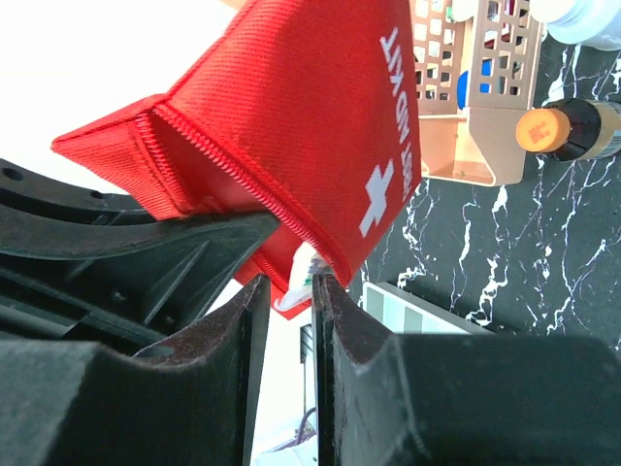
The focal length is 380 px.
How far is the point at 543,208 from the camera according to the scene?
357mm

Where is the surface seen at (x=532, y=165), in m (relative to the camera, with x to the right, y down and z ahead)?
(0.210, -0.068, 0.360)

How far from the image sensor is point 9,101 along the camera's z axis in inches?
19.66

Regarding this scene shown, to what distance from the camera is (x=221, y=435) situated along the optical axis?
68 millimetres

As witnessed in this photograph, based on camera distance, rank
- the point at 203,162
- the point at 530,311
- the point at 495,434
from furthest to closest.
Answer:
the point at 530,311
the point at 203,162
the point at 495,434

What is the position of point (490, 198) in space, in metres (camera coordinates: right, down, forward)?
(0.191, -0.040, 0.404)

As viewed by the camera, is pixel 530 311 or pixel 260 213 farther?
pixel 530 311

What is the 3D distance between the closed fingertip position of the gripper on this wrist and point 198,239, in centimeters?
5.4

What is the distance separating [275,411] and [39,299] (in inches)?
32.43

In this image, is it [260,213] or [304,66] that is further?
[260,213]

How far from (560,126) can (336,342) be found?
24.9cm

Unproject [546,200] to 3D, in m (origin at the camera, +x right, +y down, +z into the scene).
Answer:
(0.220, -0.034, 0.353)

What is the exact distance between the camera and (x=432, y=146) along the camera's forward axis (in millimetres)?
413

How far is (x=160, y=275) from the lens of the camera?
0.18 meters

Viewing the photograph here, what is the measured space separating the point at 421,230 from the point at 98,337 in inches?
16.19

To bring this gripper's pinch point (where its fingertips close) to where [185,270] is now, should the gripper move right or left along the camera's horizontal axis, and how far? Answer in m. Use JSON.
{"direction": "left", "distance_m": 0.050}

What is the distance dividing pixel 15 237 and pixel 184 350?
100 mm

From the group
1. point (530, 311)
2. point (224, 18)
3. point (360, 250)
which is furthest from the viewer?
point (224, 18)

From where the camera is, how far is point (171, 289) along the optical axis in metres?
0.18

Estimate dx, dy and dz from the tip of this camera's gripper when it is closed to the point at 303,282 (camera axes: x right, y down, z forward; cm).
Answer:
(0.4, 0.4, 2.5)

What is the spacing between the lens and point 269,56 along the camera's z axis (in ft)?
0.39

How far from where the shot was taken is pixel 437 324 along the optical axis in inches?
19.19

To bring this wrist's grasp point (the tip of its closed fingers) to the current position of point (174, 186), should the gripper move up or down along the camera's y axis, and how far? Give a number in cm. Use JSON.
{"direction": "up", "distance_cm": 3.6}

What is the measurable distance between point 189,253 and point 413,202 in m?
0.38

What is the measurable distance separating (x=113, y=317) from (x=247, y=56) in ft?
0.39

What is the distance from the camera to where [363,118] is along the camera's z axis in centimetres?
15.1

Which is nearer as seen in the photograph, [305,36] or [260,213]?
[305,36]
